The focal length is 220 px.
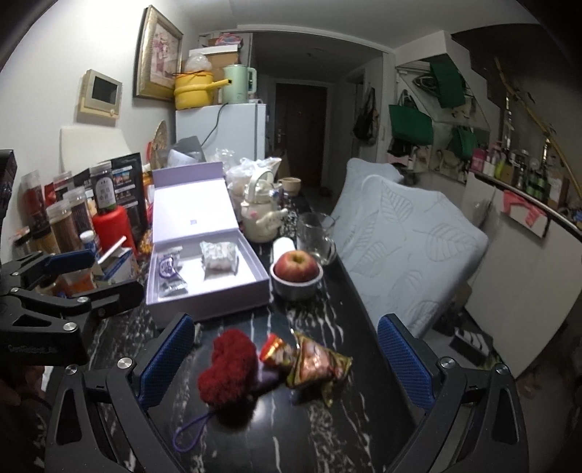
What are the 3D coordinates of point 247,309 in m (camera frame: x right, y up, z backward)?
(-0.072, -0.113, -0.397)

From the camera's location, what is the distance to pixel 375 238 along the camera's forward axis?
589 mm

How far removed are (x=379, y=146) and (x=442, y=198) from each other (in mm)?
1629

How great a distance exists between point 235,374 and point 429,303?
0.383m

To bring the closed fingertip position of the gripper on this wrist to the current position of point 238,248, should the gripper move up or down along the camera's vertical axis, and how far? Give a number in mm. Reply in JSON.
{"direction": "up", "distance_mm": 36}

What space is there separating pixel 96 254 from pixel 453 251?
723 mm

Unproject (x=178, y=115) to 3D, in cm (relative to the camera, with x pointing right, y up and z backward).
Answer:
(-59.5, 73.5, -97.5)

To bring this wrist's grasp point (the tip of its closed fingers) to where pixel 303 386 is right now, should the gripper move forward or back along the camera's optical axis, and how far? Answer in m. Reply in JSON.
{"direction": "forward", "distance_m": 0.108}

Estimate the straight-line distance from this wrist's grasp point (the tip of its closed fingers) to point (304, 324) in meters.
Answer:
0.262

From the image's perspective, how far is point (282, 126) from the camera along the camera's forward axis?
350.9cm

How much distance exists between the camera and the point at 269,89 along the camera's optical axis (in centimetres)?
315.8

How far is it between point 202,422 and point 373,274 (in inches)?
20.05

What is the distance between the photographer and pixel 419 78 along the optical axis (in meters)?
1.393

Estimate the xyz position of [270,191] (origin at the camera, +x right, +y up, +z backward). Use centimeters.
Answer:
(-4.1, 14.2, -55.4)

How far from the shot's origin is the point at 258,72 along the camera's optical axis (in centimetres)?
282.2

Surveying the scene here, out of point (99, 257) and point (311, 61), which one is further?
point (311, 61)

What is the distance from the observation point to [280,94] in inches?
126.83

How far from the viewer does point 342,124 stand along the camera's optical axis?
305.8 cm

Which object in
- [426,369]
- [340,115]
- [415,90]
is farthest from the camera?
[340,115]

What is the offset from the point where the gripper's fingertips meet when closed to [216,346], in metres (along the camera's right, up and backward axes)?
(-0.090, -0.089, -0.130)

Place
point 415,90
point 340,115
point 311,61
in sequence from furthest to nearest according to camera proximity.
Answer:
point 340,115 > point 311,61 > point 415,90

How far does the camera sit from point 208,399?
190 millimetres

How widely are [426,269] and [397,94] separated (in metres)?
1.976

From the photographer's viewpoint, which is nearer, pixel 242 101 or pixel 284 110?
pixel 242 101

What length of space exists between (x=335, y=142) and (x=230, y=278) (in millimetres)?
3568

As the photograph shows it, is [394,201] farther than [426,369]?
Yes

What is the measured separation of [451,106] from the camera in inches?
56.54
